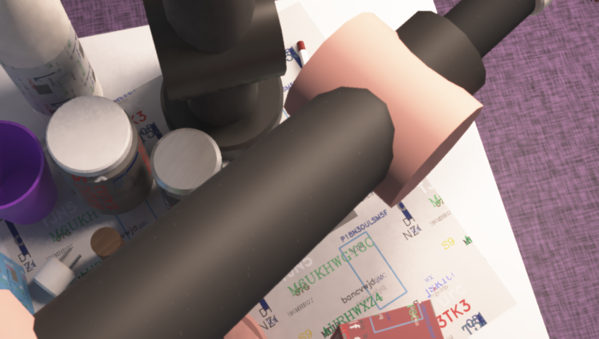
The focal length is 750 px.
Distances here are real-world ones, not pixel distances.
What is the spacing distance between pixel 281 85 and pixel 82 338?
1.664 feet

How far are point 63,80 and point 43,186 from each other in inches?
4.09

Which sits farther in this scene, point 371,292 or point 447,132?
point 371,292

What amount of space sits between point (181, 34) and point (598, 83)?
4.108 ft

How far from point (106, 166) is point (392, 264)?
31.3 cm

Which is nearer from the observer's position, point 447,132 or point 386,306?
point 447,132

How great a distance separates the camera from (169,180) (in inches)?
27.06

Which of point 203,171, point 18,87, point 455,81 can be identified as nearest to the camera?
point 455,81

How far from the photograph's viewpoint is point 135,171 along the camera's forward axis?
2.396 feet

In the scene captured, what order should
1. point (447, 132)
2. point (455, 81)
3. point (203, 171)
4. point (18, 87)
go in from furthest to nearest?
point (18, 87) → point (203, 171) → point (455, 81) → point (447, 132)

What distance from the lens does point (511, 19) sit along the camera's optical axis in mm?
560

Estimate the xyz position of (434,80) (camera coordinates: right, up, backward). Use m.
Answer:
(0.093, 0.061, -0.516)

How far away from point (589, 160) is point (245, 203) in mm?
1320

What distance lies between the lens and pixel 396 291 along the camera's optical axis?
30.90 inches

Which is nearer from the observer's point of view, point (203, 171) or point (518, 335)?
point (203, 171)

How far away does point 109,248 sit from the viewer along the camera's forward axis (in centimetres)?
71.6

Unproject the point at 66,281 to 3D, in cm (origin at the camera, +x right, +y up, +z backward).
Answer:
(-23.3, -11.2, -75.6)

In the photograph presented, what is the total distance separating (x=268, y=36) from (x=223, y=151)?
17.7cm

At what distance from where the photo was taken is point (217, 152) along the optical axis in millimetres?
700

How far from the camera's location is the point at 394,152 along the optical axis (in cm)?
50.4

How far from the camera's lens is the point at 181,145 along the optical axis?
27.53 inches

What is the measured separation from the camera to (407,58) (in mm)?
520

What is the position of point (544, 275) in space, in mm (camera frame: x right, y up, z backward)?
(485, -209, -1492)
